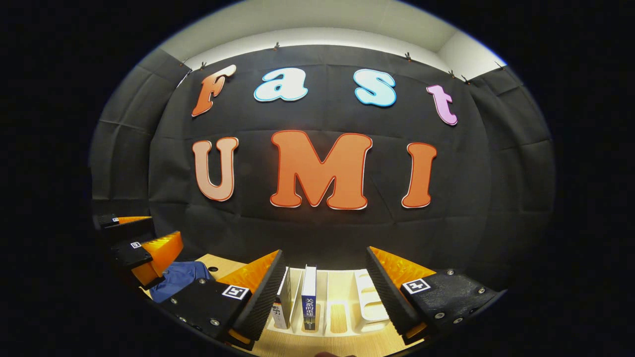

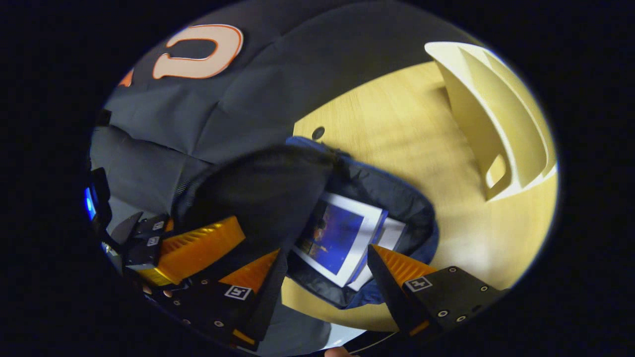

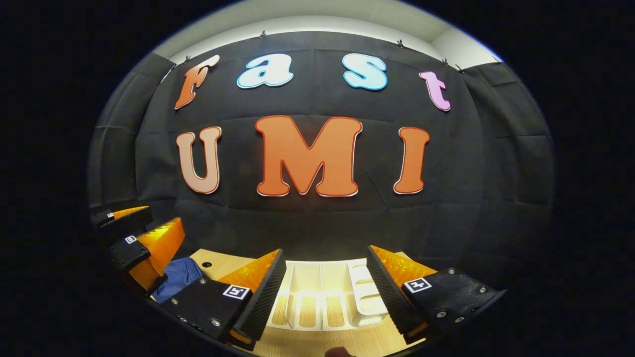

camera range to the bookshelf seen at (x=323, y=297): 41.4 cm
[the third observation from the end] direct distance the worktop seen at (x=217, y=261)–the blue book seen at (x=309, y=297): 64.6 cm
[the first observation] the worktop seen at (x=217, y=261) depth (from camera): 62.8 cm
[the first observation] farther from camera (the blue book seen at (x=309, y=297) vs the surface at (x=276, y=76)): the surface at (x=276, y=76)
